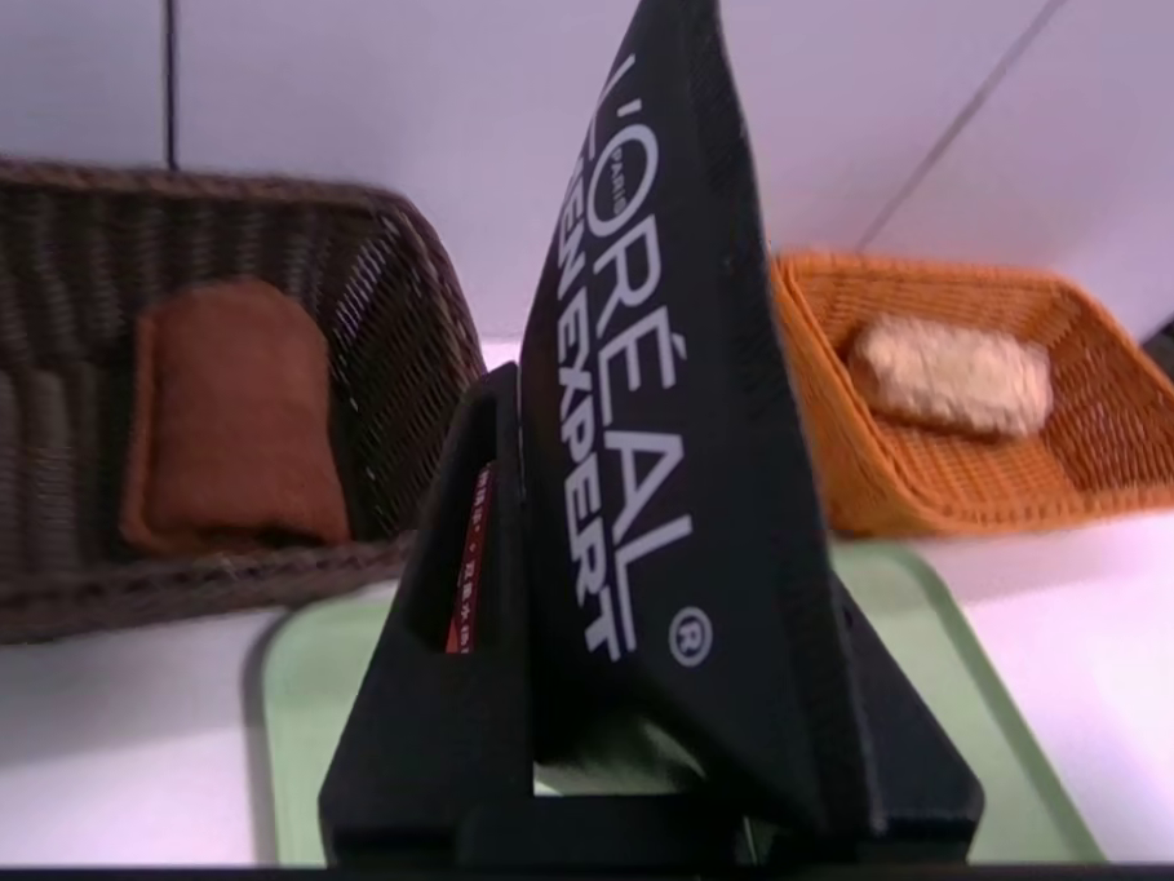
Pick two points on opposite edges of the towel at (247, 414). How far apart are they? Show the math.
Real span: about 7.7 cm
Edge pixels: (135, 424), (328, 408)
Apparent span = sqrt((328 - 135)^2 + (424 - 408)^2) = 194 px
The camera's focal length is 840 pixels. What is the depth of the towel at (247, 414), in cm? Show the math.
Distance = focal length * real span / apparent span = 840 * 7.7 / 194 = 33.3 cm
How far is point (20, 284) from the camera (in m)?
0.359
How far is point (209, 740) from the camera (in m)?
0.326
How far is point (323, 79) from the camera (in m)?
0.345
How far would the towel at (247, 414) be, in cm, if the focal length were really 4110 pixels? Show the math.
Distance = focal length * real span / apparent span = 4110 * 7.7 / 194 = 163.1 cm
